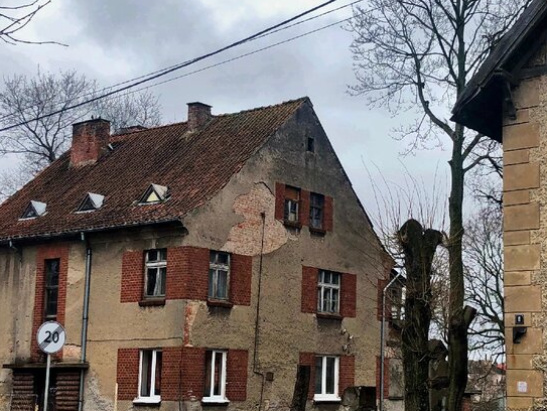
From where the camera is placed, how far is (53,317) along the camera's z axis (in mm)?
30963

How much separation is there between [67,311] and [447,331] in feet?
51.6

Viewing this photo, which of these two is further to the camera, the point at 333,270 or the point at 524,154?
the point at 333,270

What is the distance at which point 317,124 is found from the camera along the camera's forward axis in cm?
3324

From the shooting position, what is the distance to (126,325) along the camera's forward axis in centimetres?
2856

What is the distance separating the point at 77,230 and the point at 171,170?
3.69m

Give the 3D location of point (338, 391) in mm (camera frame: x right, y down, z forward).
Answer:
(2302, 6553, 32197)

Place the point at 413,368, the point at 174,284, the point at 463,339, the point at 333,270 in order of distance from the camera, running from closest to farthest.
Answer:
the point at 413,368
the point at 463,339
the point at 174,284
the point at 333,270

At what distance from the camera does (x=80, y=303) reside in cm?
3023

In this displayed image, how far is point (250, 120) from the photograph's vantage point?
3269cm

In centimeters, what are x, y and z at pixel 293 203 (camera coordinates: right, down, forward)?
(71, -4, 3169)

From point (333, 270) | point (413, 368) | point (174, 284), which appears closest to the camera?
point (413, 368)

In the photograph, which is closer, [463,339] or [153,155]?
[463,339]

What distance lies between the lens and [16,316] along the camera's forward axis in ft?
106

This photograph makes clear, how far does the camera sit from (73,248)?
31.1 meters

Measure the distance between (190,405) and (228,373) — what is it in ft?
5.56

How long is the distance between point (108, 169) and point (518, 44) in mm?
21182

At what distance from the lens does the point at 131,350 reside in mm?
28201

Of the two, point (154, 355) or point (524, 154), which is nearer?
point (524, 154)

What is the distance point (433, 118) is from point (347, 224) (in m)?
6.94

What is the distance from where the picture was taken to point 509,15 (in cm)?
2640

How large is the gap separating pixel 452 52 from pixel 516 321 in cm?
1358

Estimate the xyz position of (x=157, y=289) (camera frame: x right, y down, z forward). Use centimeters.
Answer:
(-346, 255, 2831)
